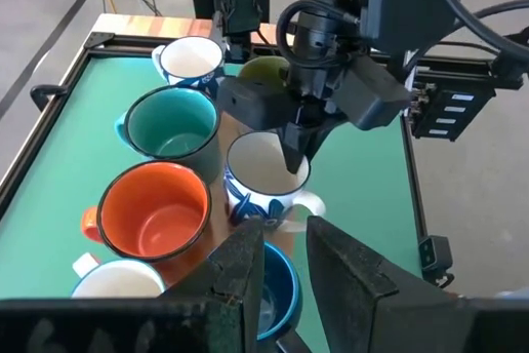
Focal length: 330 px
As viewed by the camera, the orange mug at <148, 220> sits, relative to the gripper fingers, on the left.
In the image, the orange mug at <148, 220> is, relative to the white blue-rimmed mug at <265, 189>, on the left.
To place the orange mug at <148, 220> at the navy mug at <278, 284>, the robot would have to move it horizontally to the right in the image.
Sliding the navy mug at <278, 284> over to the white blue-rimmed mug at <265, 189> would move it in the image in this vertical direction: up.
The answer for where the orange mug at <148, 220> is vertically in the image relative to the navy mug at <278, 284> is up.
